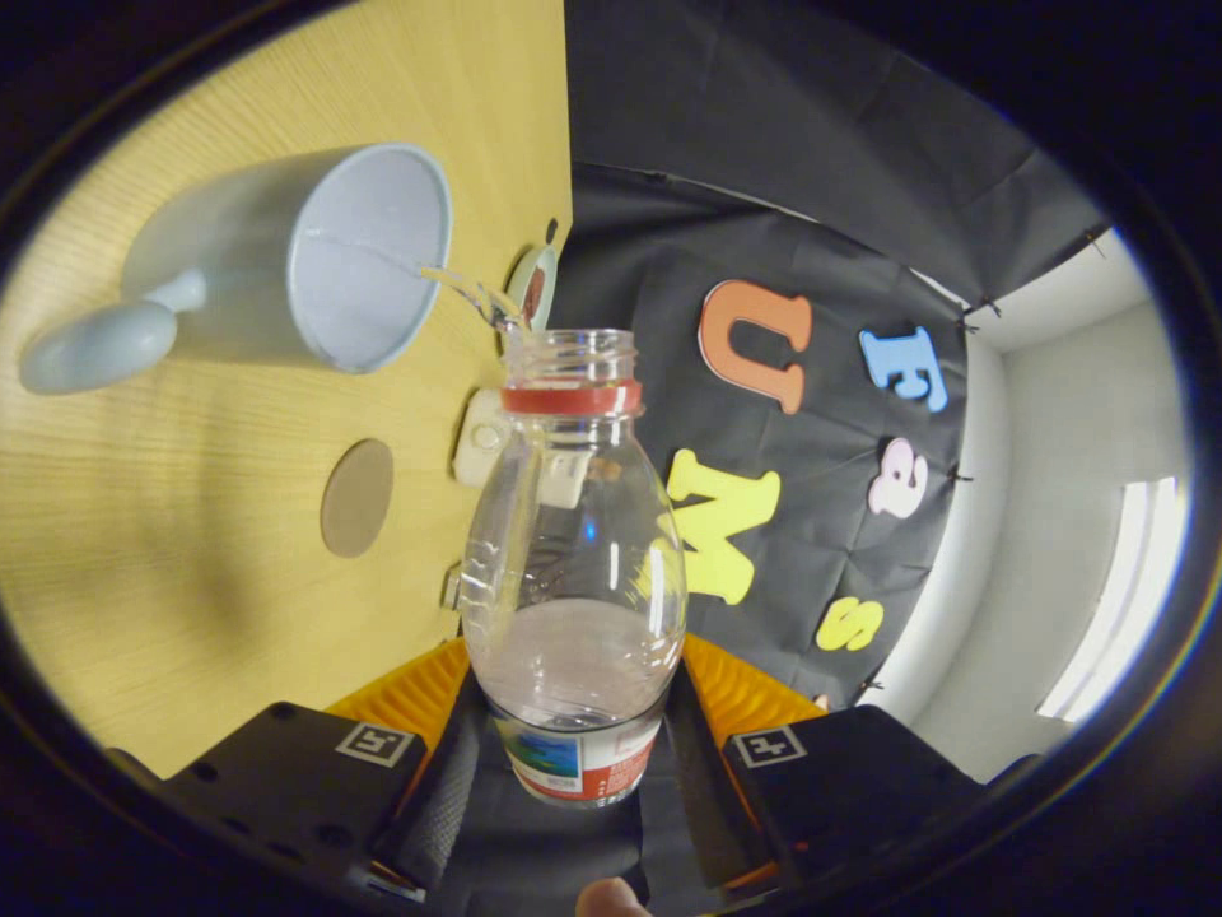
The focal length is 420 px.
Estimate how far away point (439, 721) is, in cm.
8.4
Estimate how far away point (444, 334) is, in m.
0.411
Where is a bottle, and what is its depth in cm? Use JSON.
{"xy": [572, 600], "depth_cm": 9.1}
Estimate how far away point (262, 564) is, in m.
0.207
